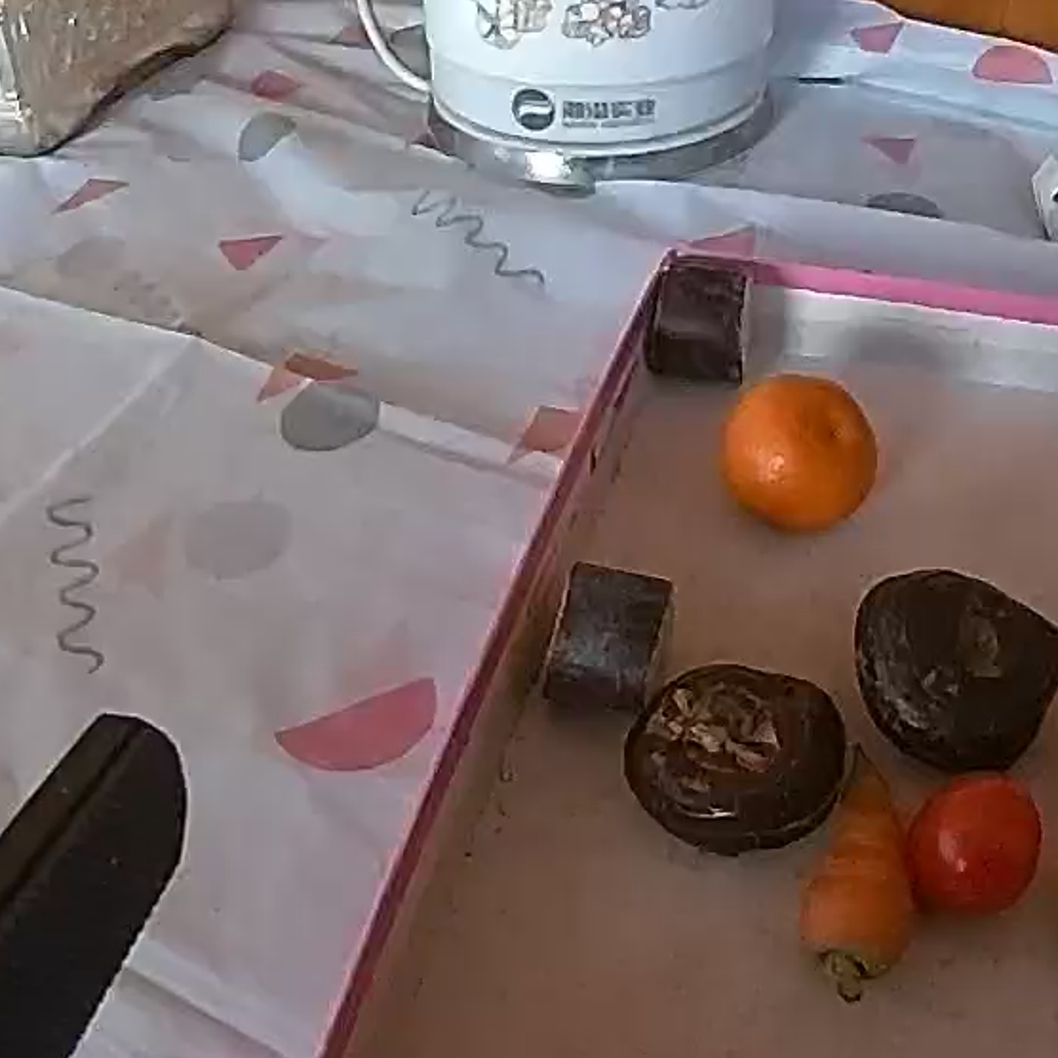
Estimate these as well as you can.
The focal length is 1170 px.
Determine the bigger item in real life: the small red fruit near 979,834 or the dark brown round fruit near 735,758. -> The dark brown round fruit
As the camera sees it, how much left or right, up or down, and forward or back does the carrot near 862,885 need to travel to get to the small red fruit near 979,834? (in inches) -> 0.9 in right, 0.3 in up and 0.1 in forward
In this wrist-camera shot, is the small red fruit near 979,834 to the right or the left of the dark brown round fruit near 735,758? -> Right
